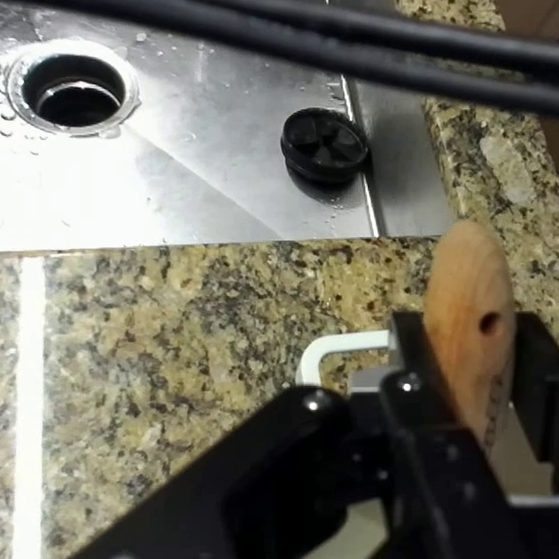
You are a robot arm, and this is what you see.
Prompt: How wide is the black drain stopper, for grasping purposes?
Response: 8.5 centimeters

